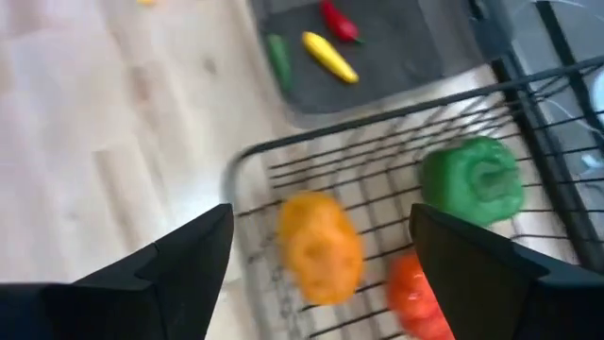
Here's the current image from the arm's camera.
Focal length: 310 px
> Which way does the green pepper located at <472, 179> slide in the picture if it's pulled away from the orange pepper located at <321, 247>, right or left?
right
> If the camera image is displayed rotated a half-turn, which side, left or right, would the green pepper located at <472, 179> be on relative to the orange pepper located at <321, 247>?
left
> Which side of the photo, top or bottom, should a crop start from so that the orange pepper located at <321, 247> disappears before the green pepper located at <472, 179>?
bottom
